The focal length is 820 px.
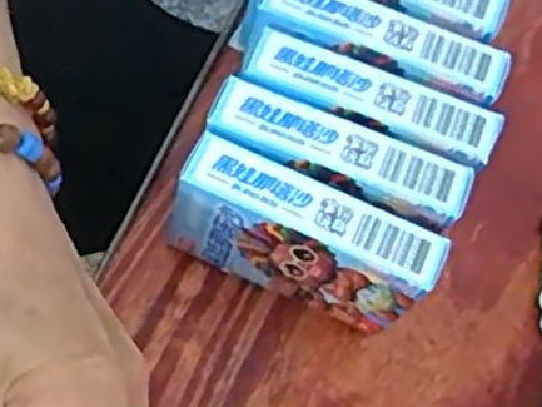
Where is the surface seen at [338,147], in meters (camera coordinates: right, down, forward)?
(0.022, -0.019, 0.297)

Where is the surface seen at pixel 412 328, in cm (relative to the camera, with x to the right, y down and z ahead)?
(5.6, 5.2, 34.8)

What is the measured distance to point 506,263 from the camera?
363 mm

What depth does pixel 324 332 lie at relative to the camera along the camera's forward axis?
34.0 centimetres

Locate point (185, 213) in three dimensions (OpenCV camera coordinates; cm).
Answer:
(-3.2, 0.4, 30.4)

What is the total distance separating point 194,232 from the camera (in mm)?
310

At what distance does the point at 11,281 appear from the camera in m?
0.219

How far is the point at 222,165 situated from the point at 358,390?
11.1cm

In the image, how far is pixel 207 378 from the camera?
0.323 meters

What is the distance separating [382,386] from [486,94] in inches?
4.62

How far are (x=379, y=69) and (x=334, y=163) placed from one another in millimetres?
41

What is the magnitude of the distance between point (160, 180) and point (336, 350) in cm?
10.2

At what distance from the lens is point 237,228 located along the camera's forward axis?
29.4 cm

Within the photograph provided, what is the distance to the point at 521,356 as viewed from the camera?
0.351 metres

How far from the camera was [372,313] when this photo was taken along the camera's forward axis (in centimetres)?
30.7

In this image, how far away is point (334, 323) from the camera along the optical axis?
0.342 metres
